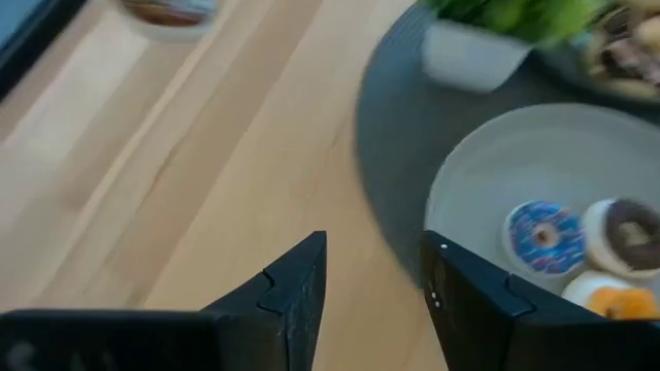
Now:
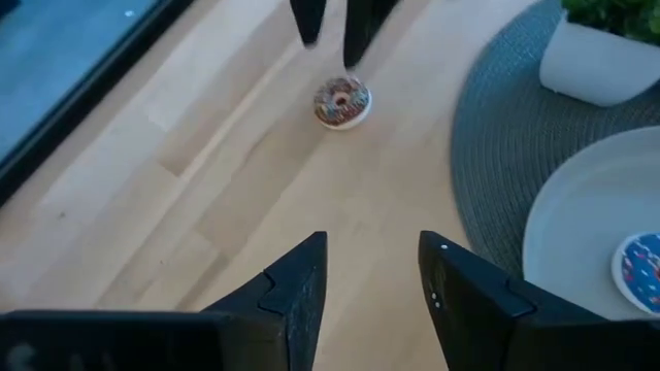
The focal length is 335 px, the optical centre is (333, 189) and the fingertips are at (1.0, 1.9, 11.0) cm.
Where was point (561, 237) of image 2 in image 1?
[459, 217]
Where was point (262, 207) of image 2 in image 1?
[176, 232]
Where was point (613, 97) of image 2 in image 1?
[487, 85]
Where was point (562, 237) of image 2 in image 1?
[460, 217]
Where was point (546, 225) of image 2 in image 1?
[446, 204]
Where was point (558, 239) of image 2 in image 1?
[457, 220]
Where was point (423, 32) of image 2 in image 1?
[316, 36]
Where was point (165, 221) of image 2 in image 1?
[70, 260]
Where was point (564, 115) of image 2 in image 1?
[451, 106]
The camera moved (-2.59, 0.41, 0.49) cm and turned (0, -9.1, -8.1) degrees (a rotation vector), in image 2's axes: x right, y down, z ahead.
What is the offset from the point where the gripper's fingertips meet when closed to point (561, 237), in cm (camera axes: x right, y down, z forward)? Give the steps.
Same point in image 1: (459, 217)
Lens distortion: small
Without the rotation = (459, 217) rotated by (0, 9.1, 8.1) degrees = (518, 242)
Shift in x = 518 - 561 = -43 px
Pixels from centre = 518 - 333 = 185 px
Depth = (focal length · move right - pixels from centre · move ahead) / shift = (335 · (-2.59) - 185 · 0.49) / (-43) = (-867.65 - 90.65) / (-43) = -958.3 / (-43) = 22.3 cm
Right of the camera ≈ 15.4 cm
Down from the camera ≈ 3.2 cm
Offset = (right, down, depth) - fingertips = (15.4, 3.2, 22.3) - (1.0, 1.9, 11.0) = (14.4, 1.3, 11.3) cm
Would closing now pinch that exact spot? no
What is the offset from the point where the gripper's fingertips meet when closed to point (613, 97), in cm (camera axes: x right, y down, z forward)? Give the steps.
Same point in image 1: (487, 85)
Lens distortion: small
Without the rotation = (487, 85) rotated by (0, 9.1, 8.1) degrees = (572, 104)
Shift in x = 572 - 613 = -41 px
Pixels from centre = 572 - 333 = 239 px
Depth = (focal length · move right - pixels from centre · move ahead) / shift = (335 · (-2.59) - 239 · 0.49) / (-41) = (-867.65 - 117.11) / (-41) = -984.76 / (-41) = 24.0 cm
Right of the camera ≈ 20.3 cm
Down from the camera ≈ -6.7 cm
Offset = (right, down, depth) - fingertips = (20.3, -6.7, 24.0) - (1.0, 1.9, 11.0) = (19.3, -8.6, 13.0) cm
Would closing now pinch that exact spot? no
